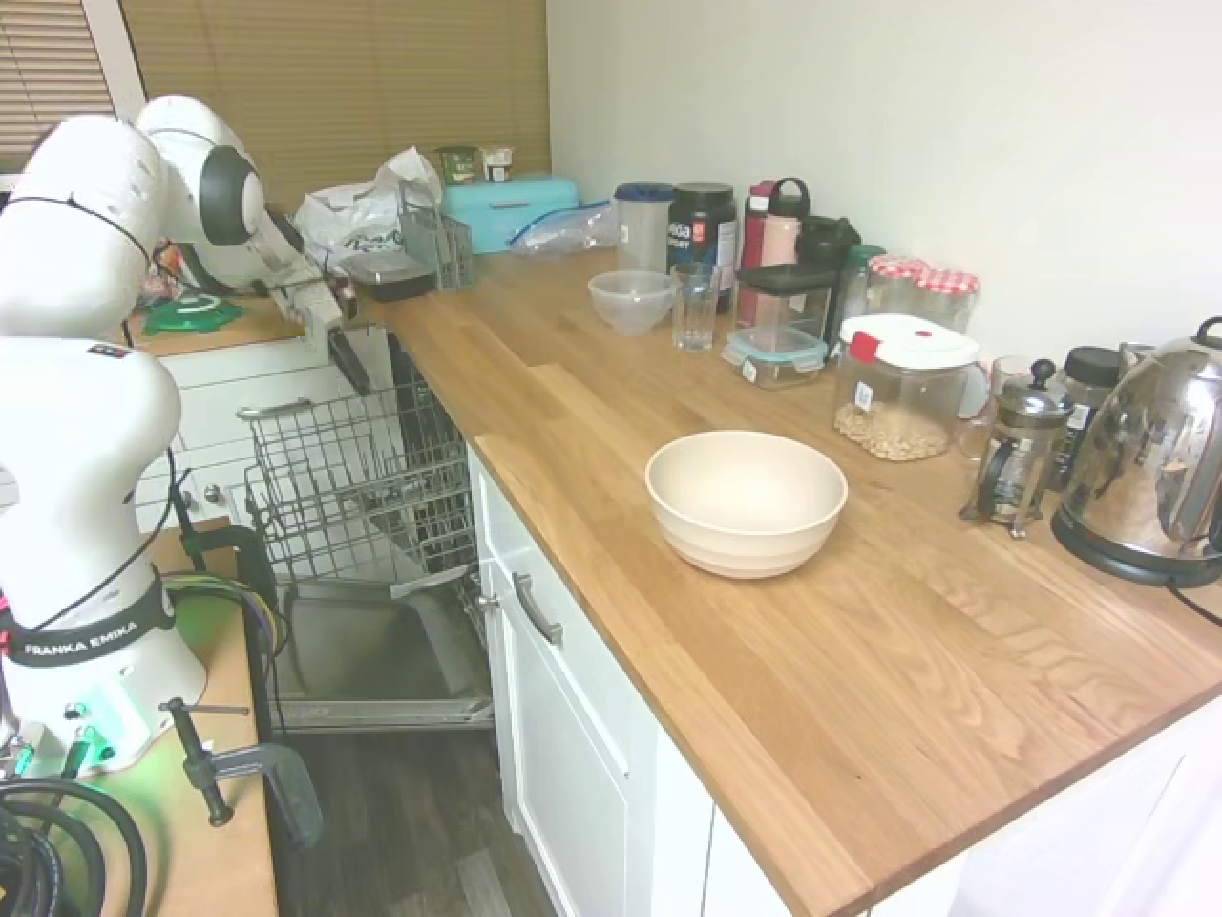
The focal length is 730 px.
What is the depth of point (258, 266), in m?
1.161
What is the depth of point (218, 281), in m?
1.137
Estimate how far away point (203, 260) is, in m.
1.073
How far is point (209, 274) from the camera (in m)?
1.115
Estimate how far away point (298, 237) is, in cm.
118.6
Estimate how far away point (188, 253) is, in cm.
103.4
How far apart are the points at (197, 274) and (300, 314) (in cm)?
17.3
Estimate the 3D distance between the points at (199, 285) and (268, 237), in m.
0.127
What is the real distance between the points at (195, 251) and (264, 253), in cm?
12.4
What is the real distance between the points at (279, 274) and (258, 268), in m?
0.061
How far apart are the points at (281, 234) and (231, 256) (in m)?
0.082
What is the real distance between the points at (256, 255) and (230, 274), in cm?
5.0
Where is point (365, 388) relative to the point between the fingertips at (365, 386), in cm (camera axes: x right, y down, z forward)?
-0.7, 0.1, 2.2
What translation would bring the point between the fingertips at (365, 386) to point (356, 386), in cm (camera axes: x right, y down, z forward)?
-2.3, -0.2, 1.8
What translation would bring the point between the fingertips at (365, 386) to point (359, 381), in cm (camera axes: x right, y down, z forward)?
0.1, -0.7, -3.1
